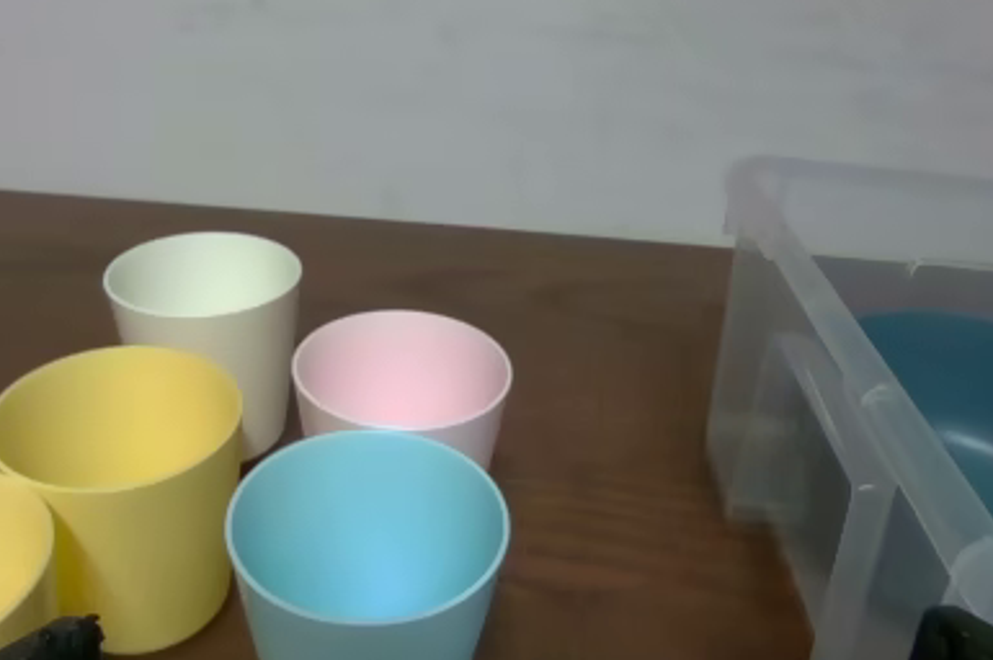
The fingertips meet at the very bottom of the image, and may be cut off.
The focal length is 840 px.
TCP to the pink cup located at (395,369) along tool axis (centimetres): 26
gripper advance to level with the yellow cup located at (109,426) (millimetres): 199
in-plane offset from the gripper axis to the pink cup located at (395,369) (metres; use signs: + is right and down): -0.04, 0.09
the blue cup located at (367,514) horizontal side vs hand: left
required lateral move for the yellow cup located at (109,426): left
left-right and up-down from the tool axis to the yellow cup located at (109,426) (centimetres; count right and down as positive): -14, 9
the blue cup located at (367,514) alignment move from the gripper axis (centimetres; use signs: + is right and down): -4, 10
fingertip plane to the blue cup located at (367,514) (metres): 0.16
